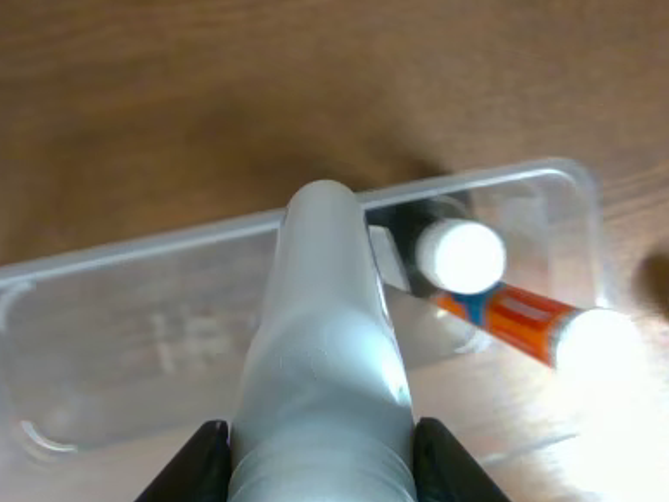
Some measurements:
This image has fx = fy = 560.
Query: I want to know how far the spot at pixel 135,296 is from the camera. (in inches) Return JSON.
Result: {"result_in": 12.6}
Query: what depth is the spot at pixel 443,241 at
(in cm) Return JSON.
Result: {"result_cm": 22.7}
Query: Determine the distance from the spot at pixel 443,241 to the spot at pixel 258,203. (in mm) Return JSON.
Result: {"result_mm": 135}
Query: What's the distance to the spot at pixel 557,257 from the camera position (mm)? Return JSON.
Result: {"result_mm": 366}
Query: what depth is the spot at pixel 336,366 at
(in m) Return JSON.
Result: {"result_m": 0.097}
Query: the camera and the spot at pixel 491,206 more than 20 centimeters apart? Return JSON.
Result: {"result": true}
